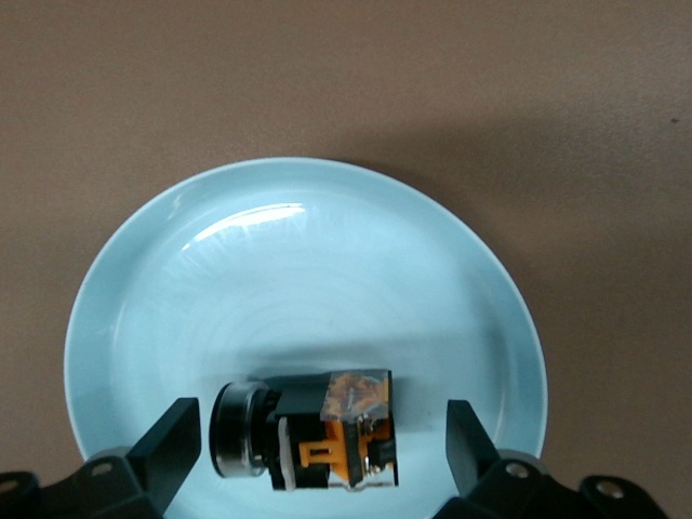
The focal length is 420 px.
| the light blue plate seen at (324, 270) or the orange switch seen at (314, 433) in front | the orange switch |
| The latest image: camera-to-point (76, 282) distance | 7 inches |
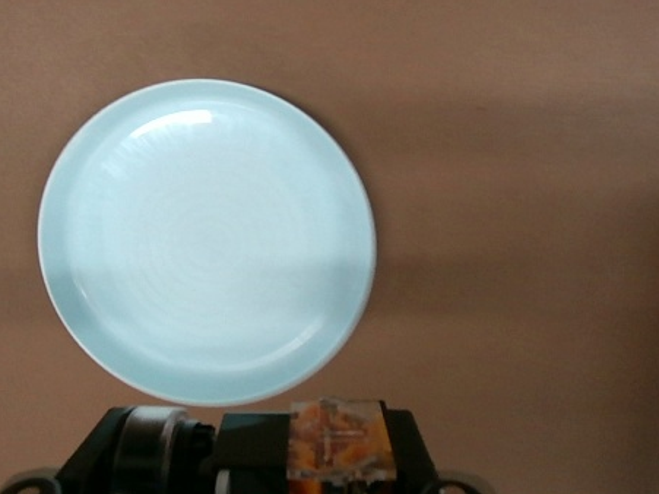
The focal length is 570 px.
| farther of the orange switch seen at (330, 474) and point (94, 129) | point (94, 129) |
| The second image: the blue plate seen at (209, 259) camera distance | 13 inches |
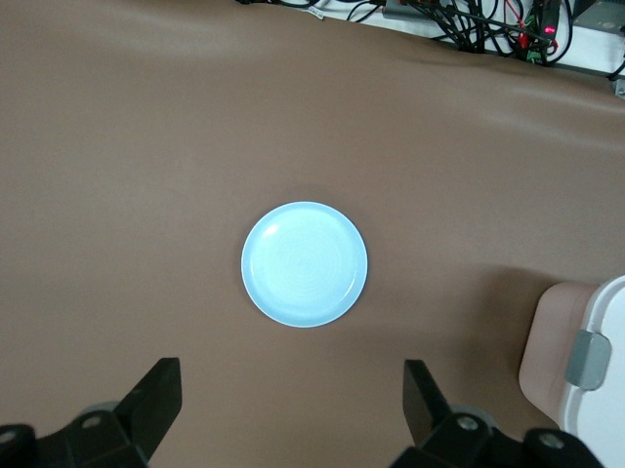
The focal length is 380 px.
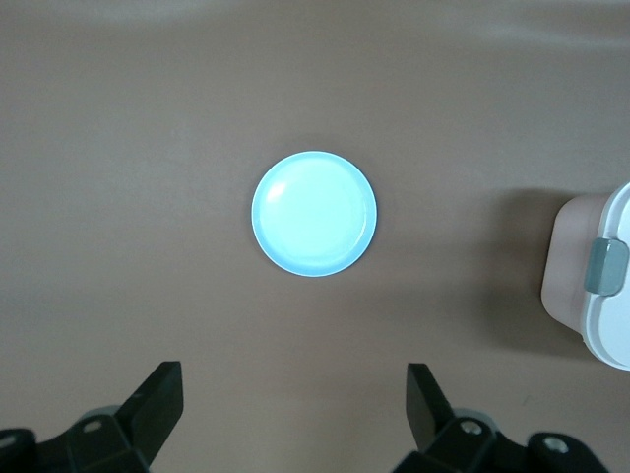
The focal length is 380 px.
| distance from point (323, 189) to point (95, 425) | 19 inches |
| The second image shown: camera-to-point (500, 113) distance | 13 inches |
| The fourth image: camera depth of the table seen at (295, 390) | 24 inches |
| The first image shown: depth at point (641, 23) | 6 inches |
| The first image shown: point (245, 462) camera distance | 6 inches |
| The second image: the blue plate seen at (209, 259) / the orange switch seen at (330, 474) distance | 9 inches |
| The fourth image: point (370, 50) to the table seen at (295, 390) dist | 21 inches |
